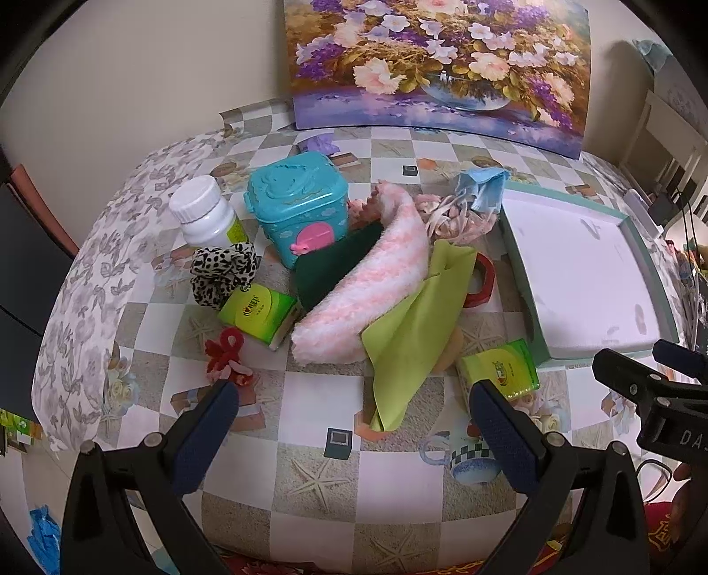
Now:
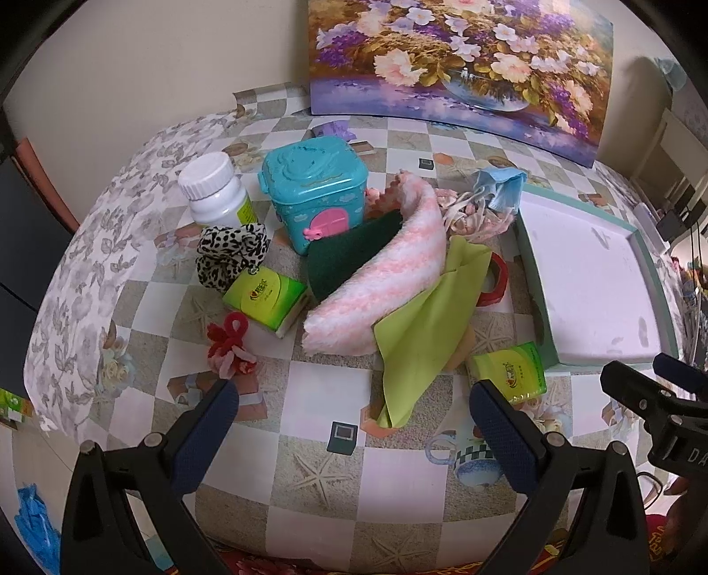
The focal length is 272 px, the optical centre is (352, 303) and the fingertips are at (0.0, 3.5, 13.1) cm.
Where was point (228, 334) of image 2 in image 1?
[224, 349]
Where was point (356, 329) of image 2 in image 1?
[342, 338]
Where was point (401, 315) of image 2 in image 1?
[386, 321]
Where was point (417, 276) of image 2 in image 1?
[398, 283]
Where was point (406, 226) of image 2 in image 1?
[384, 236]
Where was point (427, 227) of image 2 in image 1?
[405, 235]
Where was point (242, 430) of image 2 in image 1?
[241, 439]
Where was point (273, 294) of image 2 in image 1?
[264, 309]
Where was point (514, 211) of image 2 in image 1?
[497, 210]
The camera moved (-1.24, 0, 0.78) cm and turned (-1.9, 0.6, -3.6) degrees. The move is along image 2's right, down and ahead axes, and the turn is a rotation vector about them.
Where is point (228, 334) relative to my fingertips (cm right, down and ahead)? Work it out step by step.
Same point in image 1: (224, 349)
Lens distortion: small
Corrected for the turn = (224, 349) rotated by (1.9, -0.6, 3.6) degrees = (219, 332)
Parallax in x = 219 - 228 = -9 px, too small to triangulate
Depth ~ 20.4 cm
Right of the camera ~ -10.1 cm
Down from the camera ~ 2.5 cm
From the fingertips = (right, down, depth) - fingertips = (-10.1, 2.5, 20.4) - (0.0, 3.5, 13.1) = (-10.1, -1.0, 7.3) cm
Between the fingers? no
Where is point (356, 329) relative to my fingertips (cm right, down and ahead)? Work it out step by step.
Same point in image 1: (342, 338)
Lens distortion: small
Corrected for the turn = (342, 338) rotated by (1.9, -0.6, 3.6) degrees = (337, 328)
Parallax in x = 337 - 356 = -19 px
Pixels from centre = 337 - 352 = -15 px
Depth = (focal length * move right - pixels from centre * move ahead) / parallax = (272 * (-1.24) - (-15) * 0.78) / (-19) = (-337.28 - (-11.7)) / (-19) = -325.58 / (-19) = 17.1 cm
Right of the camera = (x - centre x) * depth / focal length = (356 - 352) * 17.1 / 272 = 0.3 cm
Down from the camera = (y - centre y) * depth / focal length = (329 - 303) * 17.1 / 272 = 1.6 cm
From the fingertips = (right, down, depth) - fingertips = (0.3, 1.6, 17.1) - (0.0, 3.5, 13.1) = (0.3, -1.9, 4.0) cm
Between the fingers? no
